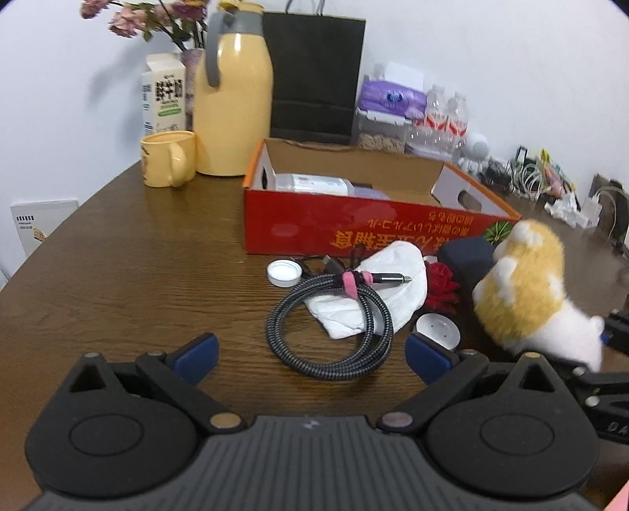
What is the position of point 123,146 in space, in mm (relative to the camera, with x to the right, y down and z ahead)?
(-522, -322, 642)

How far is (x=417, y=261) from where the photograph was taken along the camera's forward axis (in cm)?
24.3

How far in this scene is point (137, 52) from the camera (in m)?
0.500

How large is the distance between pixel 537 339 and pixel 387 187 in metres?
0.404

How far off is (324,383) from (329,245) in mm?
146

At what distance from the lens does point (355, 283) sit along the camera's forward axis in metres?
0.226

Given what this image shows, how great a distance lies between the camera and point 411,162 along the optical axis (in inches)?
18.62

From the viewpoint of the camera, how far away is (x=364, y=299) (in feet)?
0.735

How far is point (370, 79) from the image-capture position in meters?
0.572

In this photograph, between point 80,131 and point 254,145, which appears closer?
point 254,145

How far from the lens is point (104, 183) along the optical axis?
69.4 centimetres

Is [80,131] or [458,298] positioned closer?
[458,298]

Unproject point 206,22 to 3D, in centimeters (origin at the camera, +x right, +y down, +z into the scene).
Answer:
(-21.0, -47.9, 41.0)

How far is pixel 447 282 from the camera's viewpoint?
0.244 m

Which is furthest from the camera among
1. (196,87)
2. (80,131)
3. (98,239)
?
(80,131)

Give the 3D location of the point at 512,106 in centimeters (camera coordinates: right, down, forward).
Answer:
(58.6, -45.9, 62.1)

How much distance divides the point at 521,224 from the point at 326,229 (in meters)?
0.175

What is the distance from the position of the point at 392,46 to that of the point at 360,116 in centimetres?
24.1

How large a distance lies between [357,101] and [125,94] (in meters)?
0.595

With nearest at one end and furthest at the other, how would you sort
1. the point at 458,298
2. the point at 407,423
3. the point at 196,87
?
1. the point at 407,423
2. the point at 458,298
3. the point at 196,87

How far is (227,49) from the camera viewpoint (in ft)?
1.163

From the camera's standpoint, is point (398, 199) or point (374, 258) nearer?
point (374, 258)

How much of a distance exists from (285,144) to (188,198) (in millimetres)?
171
